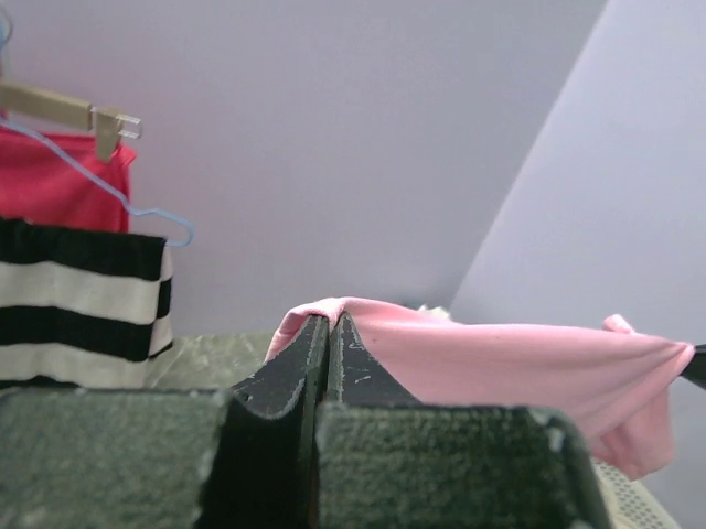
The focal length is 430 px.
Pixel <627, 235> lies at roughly 84cm from the camera.
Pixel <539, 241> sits 100cm from the camera.
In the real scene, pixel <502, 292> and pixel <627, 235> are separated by 32cm, point to point.
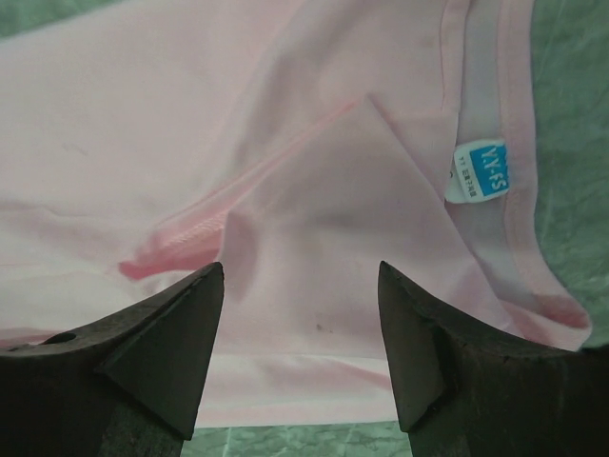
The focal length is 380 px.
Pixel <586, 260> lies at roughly 17cm from the camera.
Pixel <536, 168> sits 16cm from the camera.
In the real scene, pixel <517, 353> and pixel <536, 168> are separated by 13cm, point to point.
